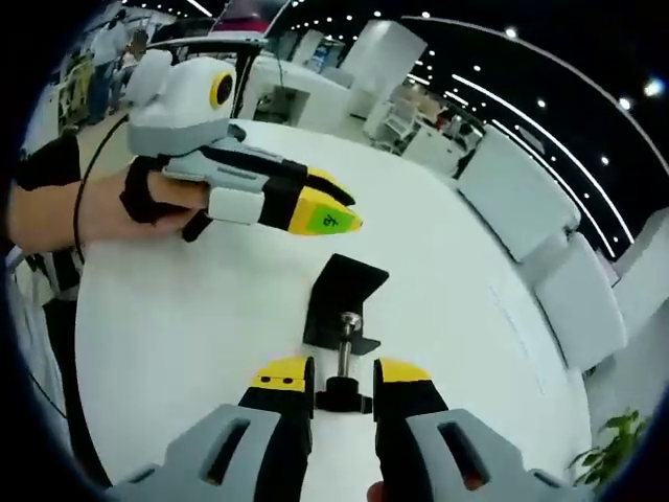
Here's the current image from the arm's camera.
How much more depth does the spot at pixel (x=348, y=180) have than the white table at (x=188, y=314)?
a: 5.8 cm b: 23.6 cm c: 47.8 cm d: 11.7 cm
b: 23.6 cm

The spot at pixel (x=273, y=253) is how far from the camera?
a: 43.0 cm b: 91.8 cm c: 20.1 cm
c: 20.1 cm

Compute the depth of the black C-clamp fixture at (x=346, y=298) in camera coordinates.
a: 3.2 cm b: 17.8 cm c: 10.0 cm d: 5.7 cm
b: 17.8 cm

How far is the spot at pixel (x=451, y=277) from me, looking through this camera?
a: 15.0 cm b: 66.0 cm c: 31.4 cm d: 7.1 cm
c: 31.4 cm

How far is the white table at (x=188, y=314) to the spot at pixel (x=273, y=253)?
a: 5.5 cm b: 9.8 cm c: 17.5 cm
b: 9.8 cm

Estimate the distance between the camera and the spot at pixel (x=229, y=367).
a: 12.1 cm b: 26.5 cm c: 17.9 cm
a: 12.1 cm

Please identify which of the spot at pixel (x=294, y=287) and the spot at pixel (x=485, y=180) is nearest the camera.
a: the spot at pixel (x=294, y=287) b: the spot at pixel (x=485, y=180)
a: the spot at pixel (x=294, y=287)

